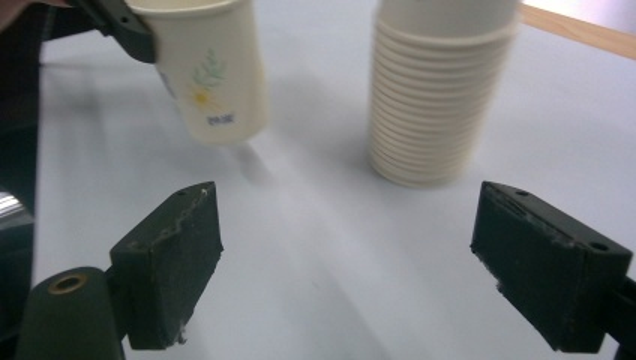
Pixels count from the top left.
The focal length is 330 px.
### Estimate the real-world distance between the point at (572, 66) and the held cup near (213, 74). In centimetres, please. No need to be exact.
32 cm.

